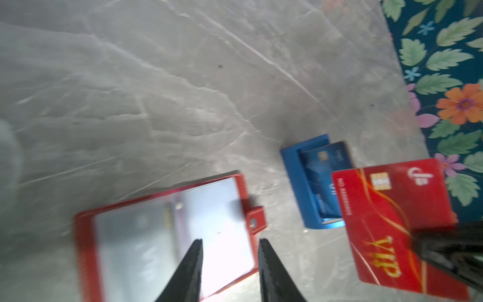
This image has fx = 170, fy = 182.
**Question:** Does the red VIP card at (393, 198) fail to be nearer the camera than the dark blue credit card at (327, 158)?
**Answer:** no

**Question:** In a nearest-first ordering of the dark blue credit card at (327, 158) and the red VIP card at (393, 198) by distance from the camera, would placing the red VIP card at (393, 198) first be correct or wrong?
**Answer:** correct

